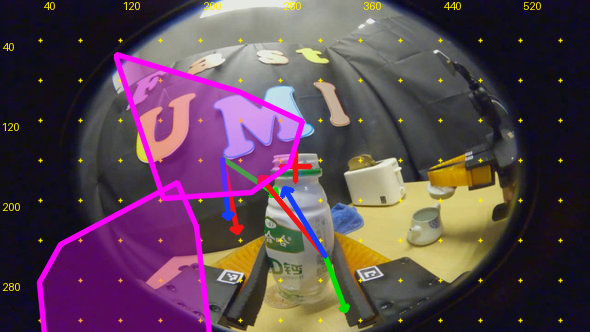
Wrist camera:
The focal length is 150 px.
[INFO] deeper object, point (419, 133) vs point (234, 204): point (419, 133)
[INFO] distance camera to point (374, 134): 30.6 in
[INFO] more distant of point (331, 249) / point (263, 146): point (263, 146)
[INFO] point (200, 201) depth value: 17.9 in
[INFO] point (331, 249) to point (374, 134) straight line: 33.8 in
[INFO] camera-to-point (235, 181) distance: 19.9 in
